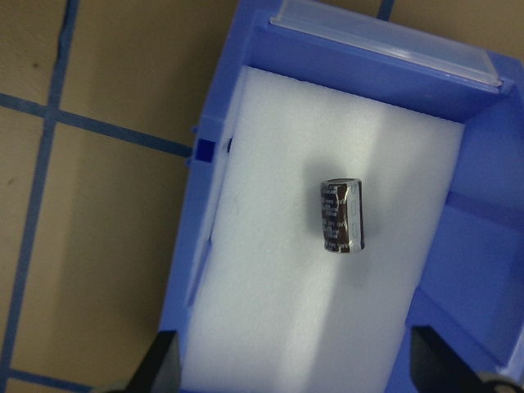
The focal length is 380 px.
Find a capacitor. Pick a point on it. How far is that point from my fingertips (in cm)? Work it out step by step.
Where the fingertips would meet: pixel (292, 336), depth: about 16.0 cm
Capacitor: pixel (341, 194), depth: about 27.9 cm
Ahead = object depth - fingertip depth = 27.9 - 16.0 = 11.9 cm
Right of the fingertips: about 4.4 cm
Down from the fingertips: about -6.0 cm
Total distance = sqrt(ahead^2 + right^2 + down^2) = sqrt(11.9^2 + 4.4^2 + (-6.0)^2) = 14.0 cm
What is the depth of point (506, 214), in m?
0.244
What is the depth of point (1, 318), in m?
0.325
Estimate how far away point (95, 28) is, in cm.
28.8
